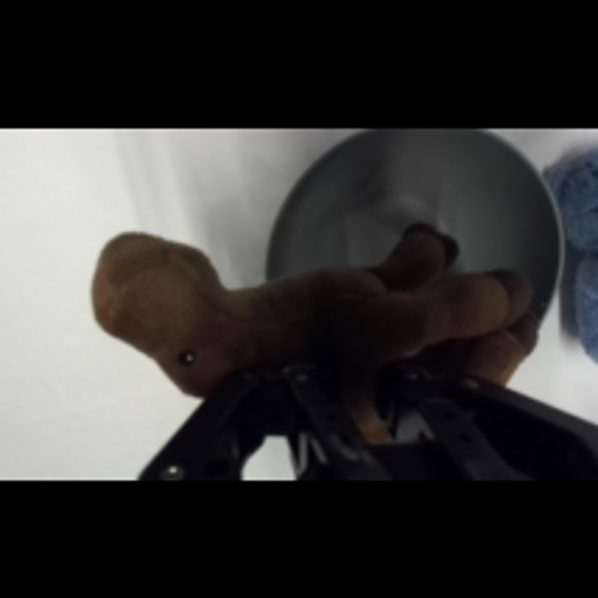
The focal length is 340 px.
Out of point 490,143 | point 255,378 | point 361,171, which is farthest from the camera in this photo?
point 361,171

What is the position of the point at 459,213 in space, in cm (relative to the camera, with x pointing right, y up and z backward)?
(11.0, 5.9, -23.4)

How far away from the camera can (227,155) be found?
0.814 feet

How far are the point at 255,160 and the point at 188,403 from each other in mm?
216

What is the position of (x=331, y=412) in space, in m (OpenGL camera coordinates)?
(0.009, -0.031, -0.090)

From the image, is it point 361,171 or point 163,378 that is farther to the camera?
point 163,378

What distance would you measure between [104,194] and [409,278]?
0.783 ft

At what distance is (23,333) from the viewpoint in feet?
0.98

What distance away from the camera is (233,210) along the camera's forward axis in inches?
10.17

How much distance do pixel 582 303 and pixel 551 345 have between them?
0.05 meters

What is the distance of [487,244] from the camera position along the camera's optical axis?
230mm

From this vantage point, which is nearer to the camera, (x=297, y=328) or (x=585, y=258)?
(x=297, y=328)

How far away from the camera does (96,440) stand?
0.32 meters

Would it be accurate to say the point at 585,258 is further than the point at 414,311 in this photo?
Yes

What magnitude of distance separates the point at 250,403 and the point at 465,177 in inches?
7.56

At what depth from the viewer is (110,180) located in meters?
0.26

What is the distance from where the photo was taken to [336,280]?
0.13 m

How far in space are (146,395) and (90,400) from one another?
56mm

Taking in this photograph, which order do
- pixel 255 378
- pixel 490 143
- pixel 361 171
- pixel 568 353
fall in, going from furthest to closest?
pixel 568 353 > pixel 361 171 > pixel 490 143 > pixel 255 378

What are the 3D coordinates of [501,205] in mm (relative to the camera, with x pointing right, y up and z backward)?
(124, 57, -210)

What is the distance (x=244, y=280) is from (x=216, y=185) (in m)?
0.07

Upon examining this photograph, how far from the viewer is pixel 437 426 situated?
0.281ft

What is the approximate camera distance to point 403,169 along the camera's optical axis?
22.3 cm
